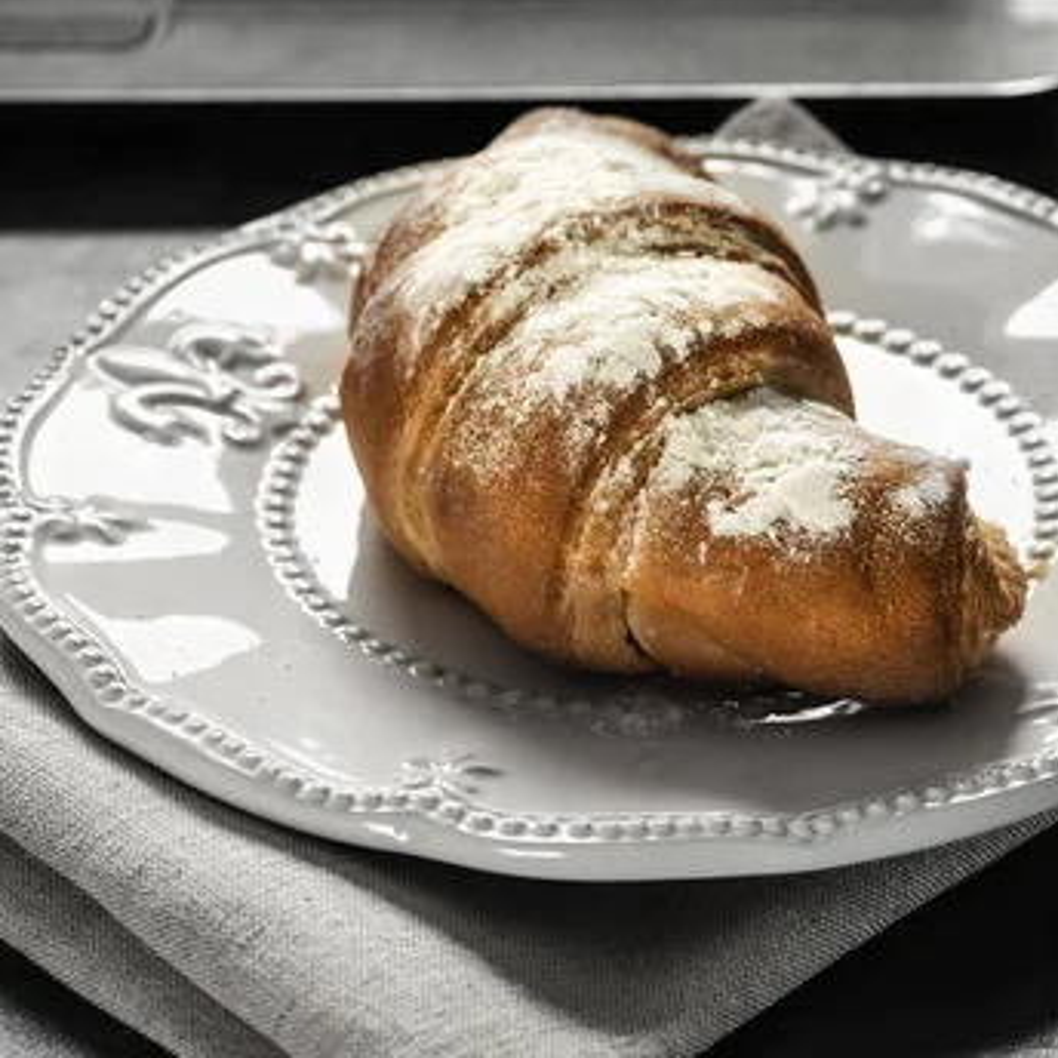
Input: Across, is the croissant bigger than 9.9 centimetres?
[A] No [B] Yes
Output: A
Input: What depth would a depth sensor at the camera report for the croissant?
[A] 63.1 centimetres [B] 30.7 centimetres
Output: A
